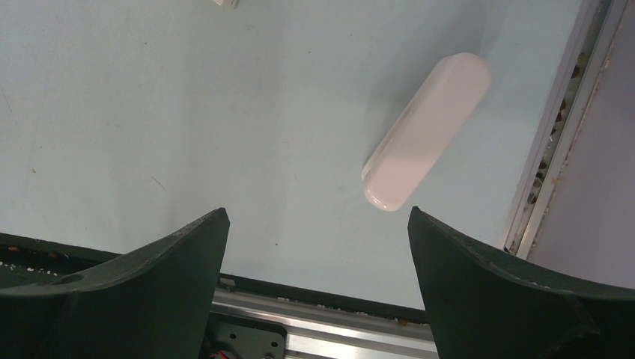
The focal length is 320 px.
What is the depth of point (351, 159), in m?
0.24
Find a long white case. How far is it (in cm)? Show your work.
Position in the image: (427, 142)
Edges: (372, 203), (477, 56)
Size in pixels = √((477 - 372)² + (203 - 56)²) = 181 px
Real size ≈ 10.3 cm
Distance from the camera = focal length × real size / size in pixels = 320 × 10.3 / 181 = 18.2 cm
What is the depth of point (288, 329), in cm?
30.4
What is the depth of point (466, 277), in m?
0.09
